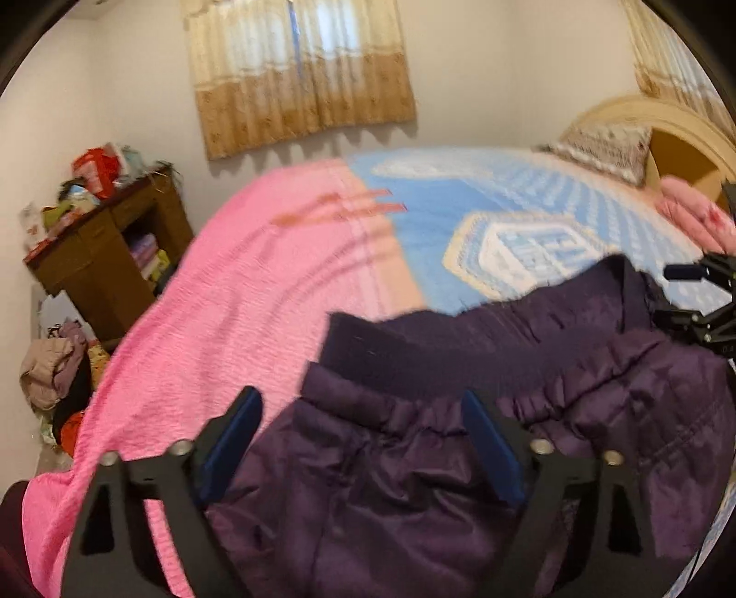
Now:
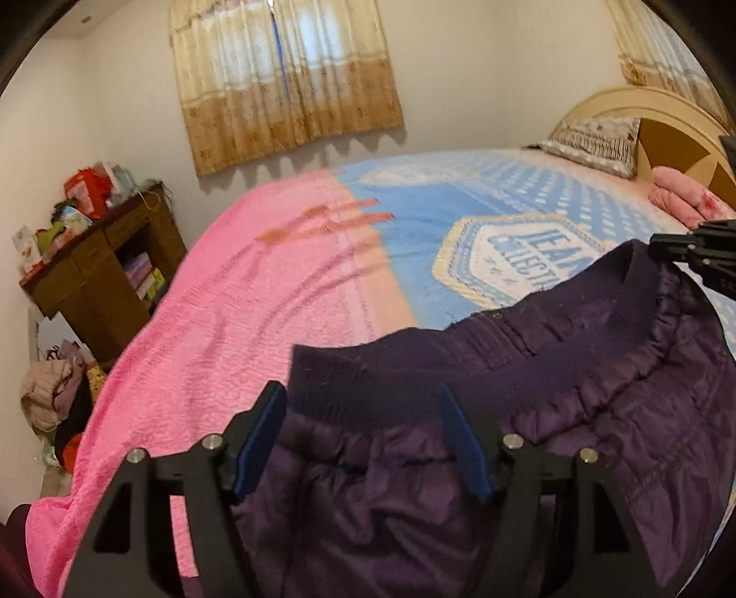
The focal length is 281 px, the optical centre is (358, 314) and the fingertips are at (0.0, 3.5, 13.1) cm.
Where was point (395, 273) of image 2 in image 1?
[407, 260]
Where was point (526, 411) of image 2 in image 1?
[535, 390]
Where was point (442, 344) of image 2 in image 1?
[454, 328]
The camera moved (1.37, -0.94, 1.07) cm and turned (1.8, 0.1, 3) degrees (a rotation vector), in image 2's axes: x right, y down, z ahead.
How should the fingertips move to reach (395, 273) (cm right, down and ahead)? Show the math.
Match in image 1: (407, 260)
Lens distortion: small
With the camera's turn undone = (407, 260) rotated by (-1.8, -0.1, -3) degrees = (404, 267)
Shift in x = 404 − 395 = 9 px, too small to triangulate
Depth by eye ≈ 36.6 cm
Right of the camera ≈ 4.9 cm
Down from the camera ≈ -5.5 cm
From the fingertips = (right, down, depth) − fingertips = (4.9, -5.5, 36.6) − (0.0, 3.5, 13.1) = (4.9, -9.0, 23.5) cm
Between the fingers? no
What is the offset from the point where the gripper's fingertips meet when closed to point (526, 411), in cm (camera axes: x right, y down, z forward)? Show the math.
Match in image 1: (535, 390)
Lens distortion: too large to triangulate
Depth by eye ≈ 15.3 cm
Right of the camera ≈ 11.1 cm
Down from the camera ≈ 6.4 cm
From the fingertips = (right, down, depth) − fingertips = (11.1, 6.4, 15.3) − (0.0, 3.5, 13.1) = (11.1, 2.9, 2.2) cm
Between the fingers? no
